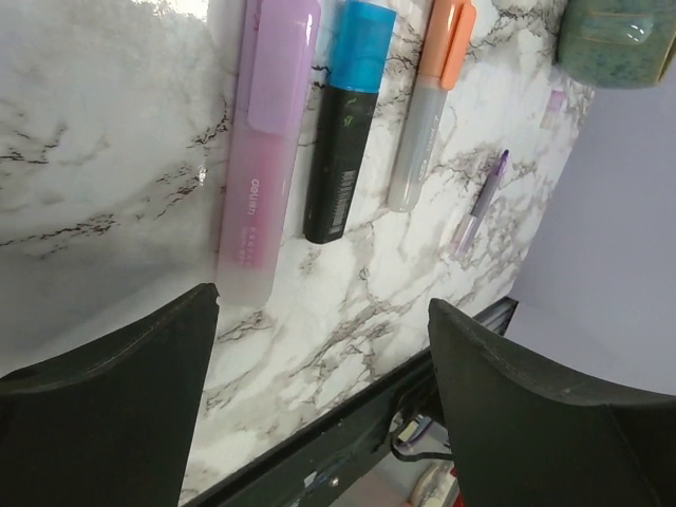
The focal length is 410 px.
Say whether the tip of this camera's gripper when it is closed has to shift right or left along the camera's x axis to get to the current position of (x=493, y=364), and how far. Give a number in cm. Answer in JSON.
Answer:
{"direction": "right", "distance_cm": 3.9}

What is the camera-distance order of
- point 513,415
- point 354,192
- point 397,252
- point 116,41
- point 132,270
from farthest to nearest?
point 397,252
point 354,192
point 132,270
point 116,41
point 513,415

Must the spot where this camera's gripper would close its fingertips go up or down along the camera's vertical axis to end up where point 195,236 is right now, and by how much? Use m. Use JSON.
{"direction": "up", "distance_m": 0.027}

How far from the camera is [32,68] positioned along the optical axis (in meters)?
0.100

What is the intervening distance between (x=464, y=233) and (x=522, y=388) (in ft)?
1.086

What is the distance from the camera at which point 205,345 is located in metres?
0.140

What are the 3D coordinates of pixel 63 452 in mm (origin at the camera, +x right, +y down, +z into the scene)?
(-47, 33, 69)

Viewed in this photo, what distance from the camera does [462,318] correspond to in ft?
0.395

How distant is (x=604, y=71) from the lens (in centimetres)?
35.2

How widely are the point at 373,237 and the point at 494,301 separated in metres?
0.435

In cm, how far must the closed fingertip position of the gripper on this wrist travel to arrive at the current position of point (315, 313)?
10.1

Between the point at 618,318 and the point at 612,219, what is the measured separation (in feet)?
0.516

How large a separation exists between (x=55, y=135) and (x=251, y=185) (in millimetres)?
68

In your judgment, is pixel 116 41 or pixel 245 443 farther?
pixel 245 443

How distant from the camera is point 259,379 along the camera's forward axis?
0.232 meters

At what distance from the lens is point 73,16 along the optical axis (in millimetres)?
102

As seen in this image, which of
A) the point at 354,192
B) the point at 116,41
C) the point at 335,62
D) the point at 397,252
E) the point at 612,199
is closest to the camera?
the point at 116,41

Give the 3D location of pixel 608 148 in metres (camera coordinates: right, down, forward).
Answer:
(0.406, -0.167, 0.621)

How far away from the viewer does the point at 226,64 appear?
139 mm

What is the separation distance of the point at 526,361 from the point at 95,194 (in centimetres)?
12.6

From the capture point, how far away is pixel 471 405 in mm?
100

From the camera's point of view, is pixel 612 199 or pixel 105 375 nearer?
pixel 105 375

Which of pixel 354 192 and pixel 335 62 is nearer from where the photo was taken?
pixel 335 62

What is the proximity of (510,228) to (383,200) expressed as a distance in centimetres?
32.7

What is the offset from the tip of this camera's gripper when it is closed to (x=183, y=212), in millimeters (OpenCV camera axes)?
(-51, -35, 1)

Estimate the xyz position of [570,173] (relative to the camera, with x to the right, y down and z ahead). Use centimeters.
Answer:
(36.8, -13.5, 65.6)

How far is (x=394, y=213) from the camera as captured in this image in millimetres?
272
